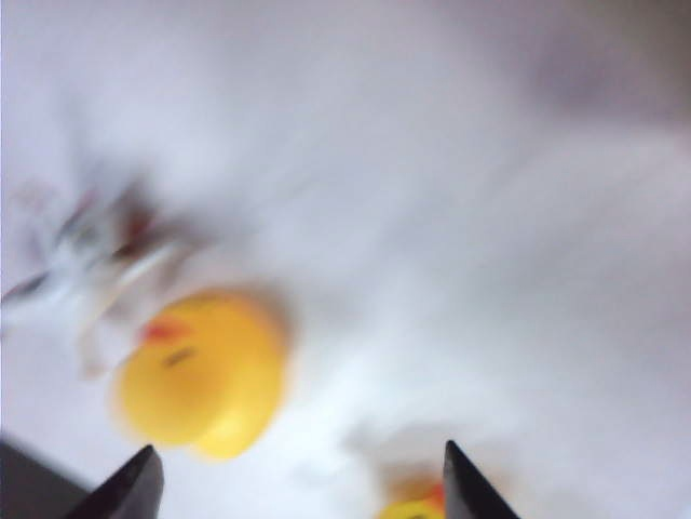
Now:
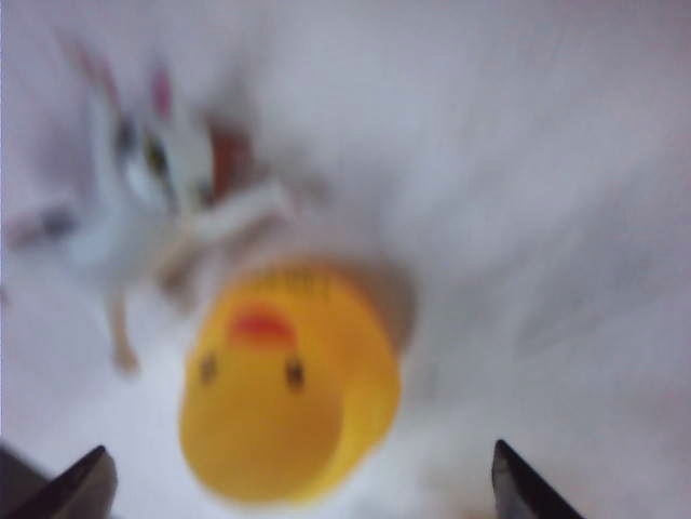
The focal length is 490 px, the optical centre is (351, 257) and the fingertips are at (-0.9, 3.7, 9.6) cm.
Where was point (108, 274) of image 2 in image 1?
[64, 313]
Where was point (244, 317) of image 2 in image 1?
[154, 328]
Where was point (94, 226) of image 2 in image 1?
[50, 286]
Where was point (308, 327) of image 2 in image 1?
[200, 328]
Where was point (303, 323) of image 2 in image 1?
[197, 326]
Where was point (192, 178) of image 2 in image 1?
[102, 251]
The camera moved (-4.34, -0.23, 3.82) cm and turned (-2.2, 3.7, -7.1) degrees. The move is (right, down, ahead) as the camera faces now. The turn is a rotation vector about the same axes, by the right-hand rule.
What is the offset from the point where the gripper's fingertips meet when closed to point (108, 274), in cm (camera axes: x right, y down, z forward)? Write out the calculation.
In image 1: (64, 313)
Lens distortion: small
Without the rotation = (64, 313) rotated by (2.2, -3.7, 7.1) degrees = (17, 257)
Disparity in x = 17 − 108 = -91 px
Pixels from centre = 17 − 351 = -334 px
Depth = (focal length × move right − pixels from centre × move ahead) ÷ disparity = (490 × (-4.34) − (-334) × 3.82) ÷ (-91) = (-2126.6 − (-1275.88)) ÷ (-91) = -850.72 ÷ (-91) = 9.3 cm
Right of the camera = (x − centre x) × depth ÷ focal length = (108 − 351) × 9.3 ÷ 490 = -4.6 cm
Down from the camera = (y − centre y) × depth ÷ focal length = (274 − 257) × 9.3 ÷ 490 = 0.3 cm
From the fingertips = (right, down, depth) − fingertips = (-4.6, 0.3, 9.3) − (-0.9, 3.7, 9.6) = (-3.7, -3.4, -0.3) cm
Between the fingers? no
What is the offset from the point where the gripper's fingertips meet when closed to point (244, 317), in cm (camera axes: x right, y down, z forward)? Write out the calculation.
In image 1: (154, 328)
Lens distortion: small
Without the rotation = (154, 328) rotated by (2.2, -3.7, 7.1) degrees = (111, 283)
Disparity in x = 111 − 244 = -133 px
Pixels from centre = 111 − 351 = -240 px
Depth = (focal length × move right − pixels from centre × move ahead) ÷ disparity = (490 × (-4.34) − (-240) × 3.82) ÷ (-133) = (-2126.6 − (-916.8)) ÷ (-133) = -1209.8 ÷ (-133) = 9.1 cm
Right of the camera = (x − centre x) × depth ÷ focal length = (244 − 351) × 9.1 ÷ 490 = -2.0 cm
Down from the camera = (y − centre y) × depth ÷ focal length = (317 − 257) × 9.1 ÷ 490 = 1.1 cm
From the fingertips = (right, down, depth) − fingertips = (-2.0, 1.1, 9.1) − (-0.9, 3.7, 9.6) = (-1.1, -2.6, -0.5) cm
Between the fingers? no
